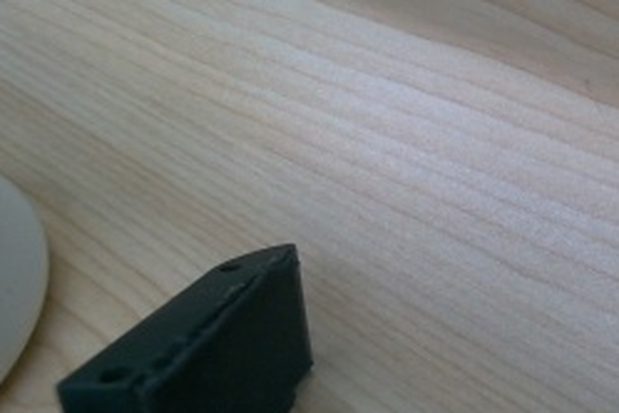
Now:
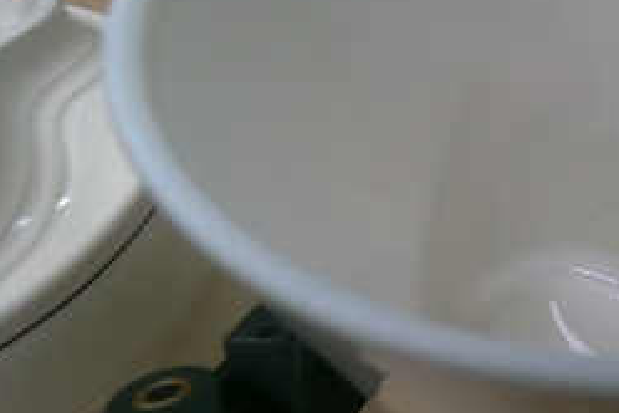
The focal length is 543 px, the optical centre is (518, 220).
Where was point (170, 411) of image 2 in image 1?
on the gripper
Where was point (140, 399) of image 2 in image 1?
on the gripper
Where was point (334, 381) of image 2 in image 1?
on the gripper
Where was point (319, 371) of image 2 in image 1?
on the gripper
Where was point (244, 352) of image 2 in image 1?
on the gripper
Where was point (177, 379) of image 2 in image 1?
on the gripper
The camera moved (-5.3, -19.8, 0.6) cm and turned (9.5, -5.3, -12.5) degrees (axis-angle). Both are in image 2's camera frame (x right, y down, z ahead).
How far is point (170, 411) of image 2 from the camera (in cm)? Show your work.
Match in image 1: it moves with the camera, so can't triangulate
Depth: about 5.8 cm
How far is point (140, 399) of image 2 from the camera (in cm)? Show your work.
Match in image 1: it moves with the camera, so can't triangulate
Depth: about 6.0 cm
